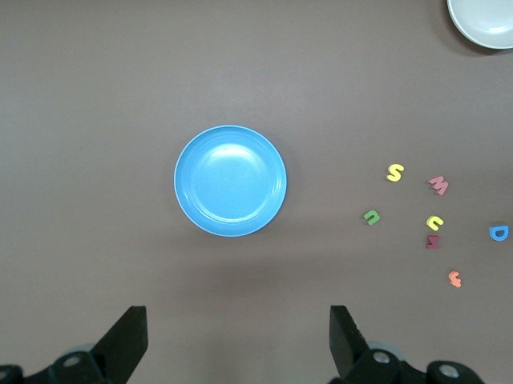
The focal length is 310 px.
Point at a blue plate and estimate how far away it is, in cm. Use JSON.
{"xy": [231, 182], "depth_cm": 56.3}
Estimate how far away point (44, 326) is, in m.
0.60
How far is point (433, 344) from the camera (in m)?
0.61
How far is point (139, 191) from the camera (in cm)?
57.2
